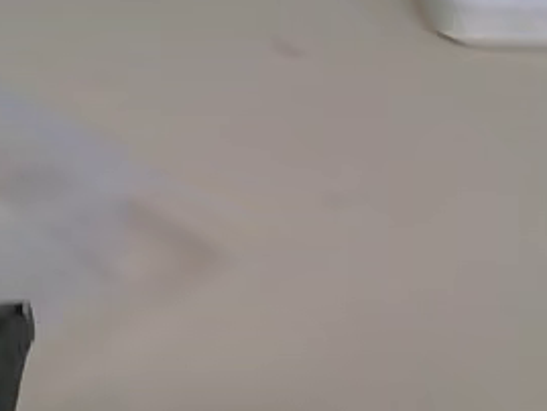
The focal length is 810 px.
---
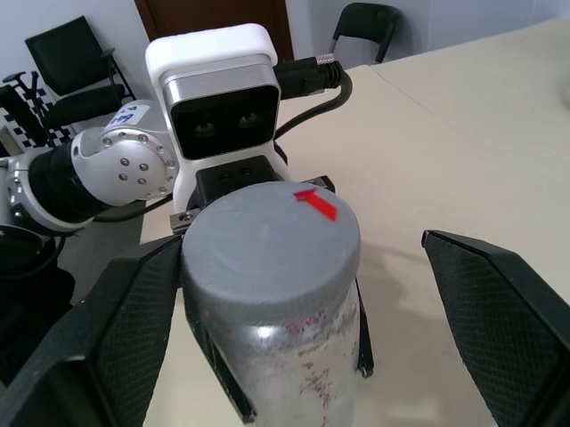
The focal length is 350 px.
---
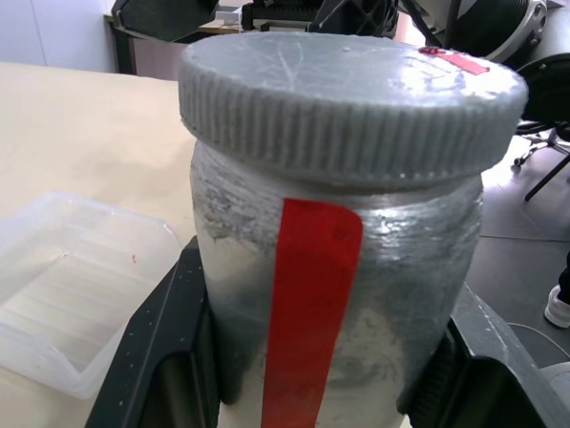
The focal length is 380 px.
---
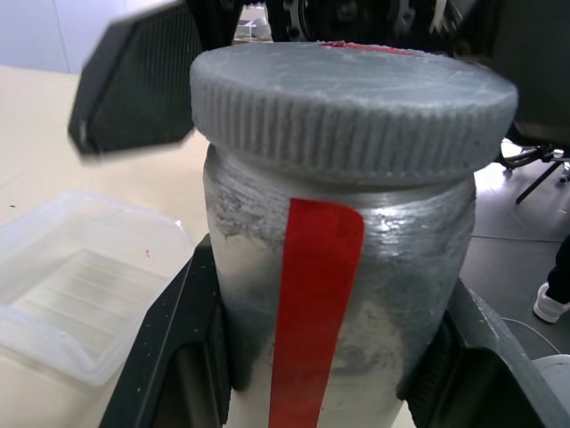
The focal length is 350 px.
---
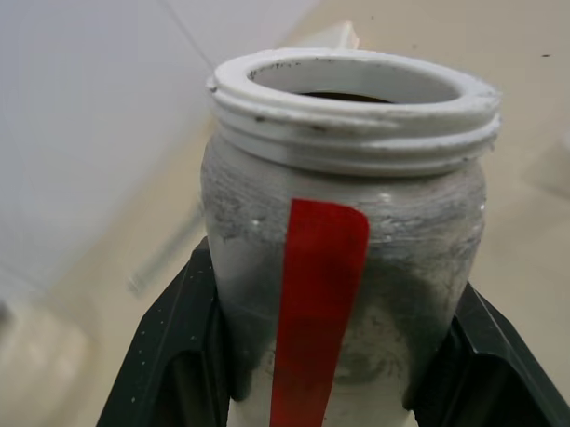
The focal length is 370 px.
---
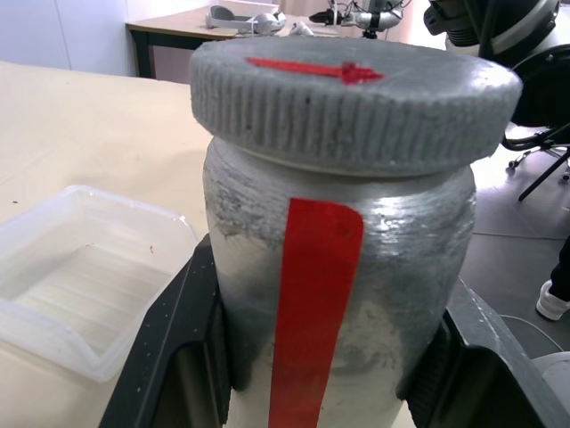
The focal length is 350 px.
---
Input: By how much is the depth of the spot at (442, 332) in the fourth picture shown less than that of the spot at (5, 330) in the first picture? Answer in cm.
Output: 3.1
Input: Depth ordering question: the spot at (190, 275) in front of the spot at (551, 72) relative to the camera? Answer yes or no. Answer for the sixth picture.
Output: yes
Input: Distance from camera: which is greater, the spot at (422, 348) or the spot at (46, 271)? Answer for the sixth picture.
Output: spot at (46, 271)
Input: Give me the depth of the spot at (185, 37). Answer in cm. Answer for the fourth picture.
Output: 8.5
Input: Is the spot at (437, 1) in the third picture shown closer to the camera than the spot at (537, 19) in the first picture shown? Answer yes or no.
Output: yes
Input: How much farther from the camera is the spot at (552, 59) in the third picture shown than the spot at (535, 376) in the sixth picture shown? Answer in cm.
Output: 20.4
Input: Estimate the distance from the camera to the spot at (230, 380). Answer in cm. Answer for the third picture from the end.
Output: 7.1
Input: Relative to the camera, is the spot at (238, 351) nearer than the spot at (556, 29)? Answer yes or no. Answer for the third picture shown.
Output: yes
